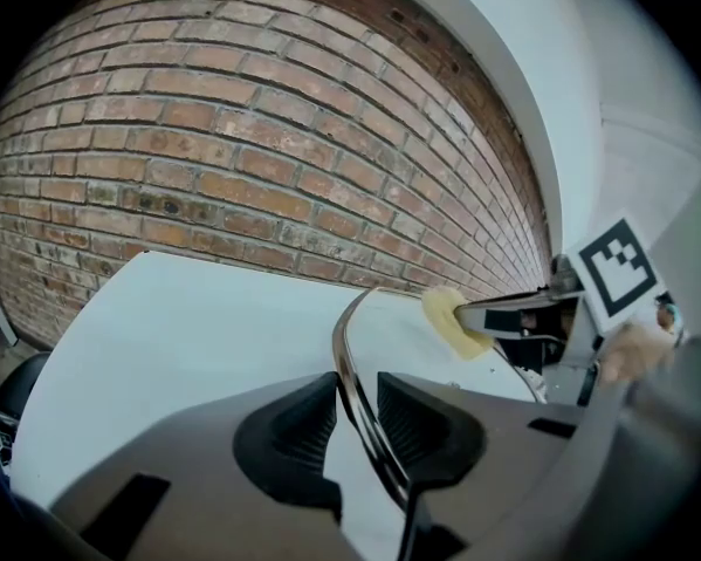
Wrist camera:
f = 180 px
What depth would a depth sensor at the camera report for the brick wall seen at (252, 163), in metres? -> 0.272
Where along the depth axis is point (385, 273), counting from the camera, in metres? -> 0.517
Point (400, 177) is it farther from camera than point (496, 179)? True or false? -> False.
